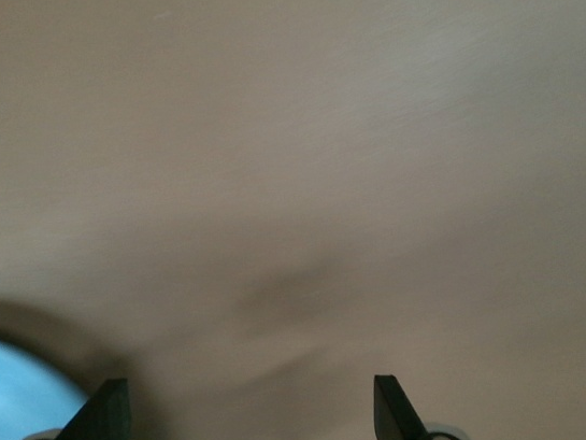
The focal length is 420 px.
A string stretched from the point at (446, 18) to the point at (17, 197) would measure 222 mm.
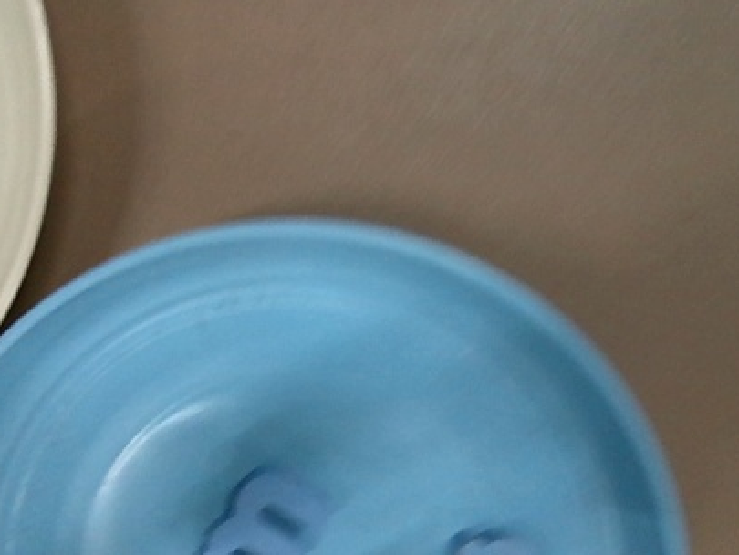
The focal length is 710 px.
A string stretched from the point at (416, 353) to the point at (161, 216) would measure 78 mm.
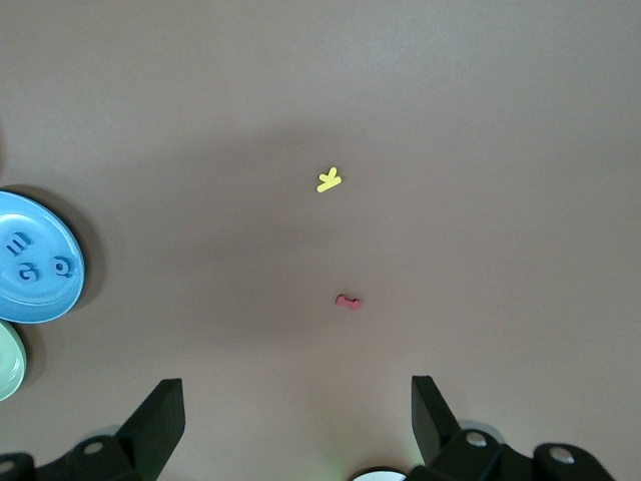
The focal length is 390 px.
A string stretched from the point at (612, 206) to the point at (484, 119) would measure 216 mm.
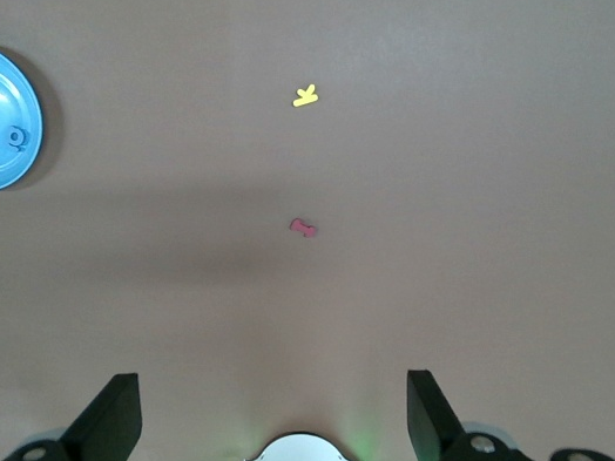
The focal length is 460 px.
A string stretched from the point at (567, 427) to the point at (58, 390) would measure 820 mm.
